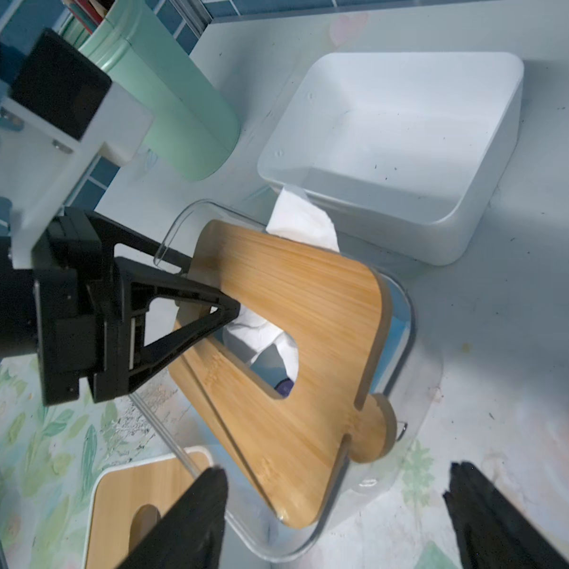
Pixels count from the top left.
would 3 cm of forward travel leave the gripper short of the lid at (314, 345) yep
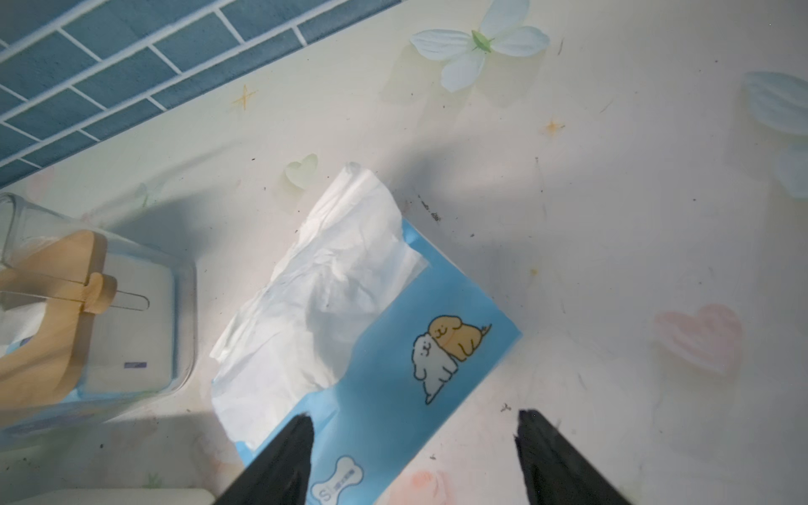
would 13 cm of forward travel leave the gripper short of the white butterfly yep
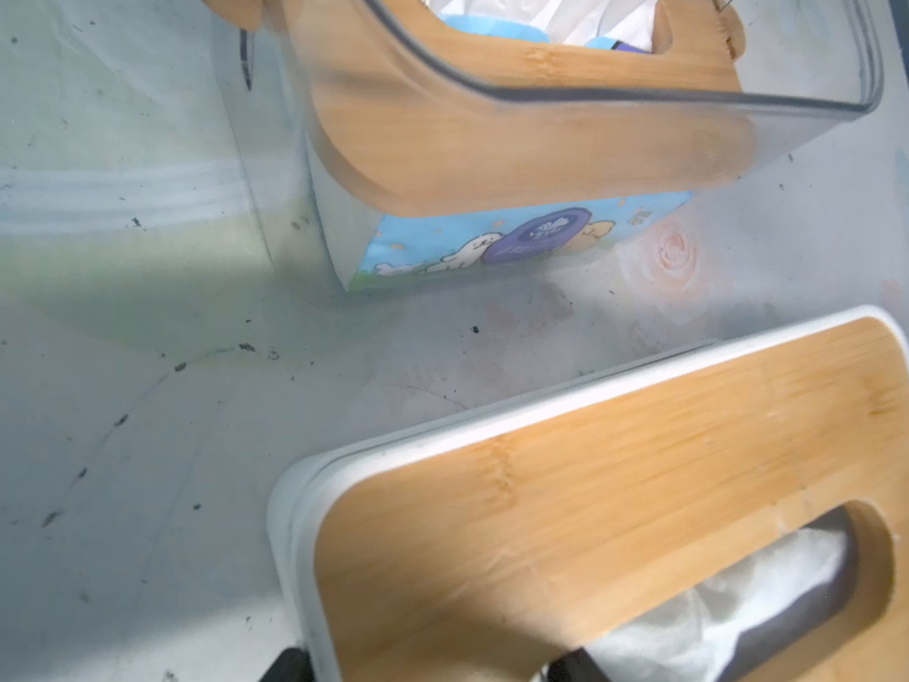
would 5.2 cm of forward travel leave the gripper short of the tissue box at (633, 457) nope
